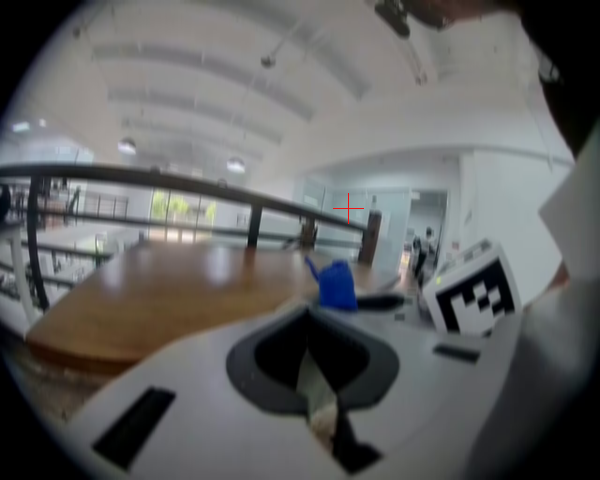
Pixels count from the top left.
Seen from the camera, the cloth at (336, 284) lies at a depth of 0.16 m.
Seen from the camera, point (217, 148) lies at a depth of 4.18 m.
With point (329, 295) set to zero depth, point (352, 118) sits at 1.96 m.
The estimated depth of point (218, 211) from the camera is 5.97 m.
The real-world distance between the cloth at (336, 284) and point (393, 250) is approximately 3.82 m.
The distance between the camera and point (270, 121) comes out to 3.20 m.
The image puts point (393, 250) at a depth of 3.22 m.
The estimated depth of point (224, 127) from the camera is 3.26 m.
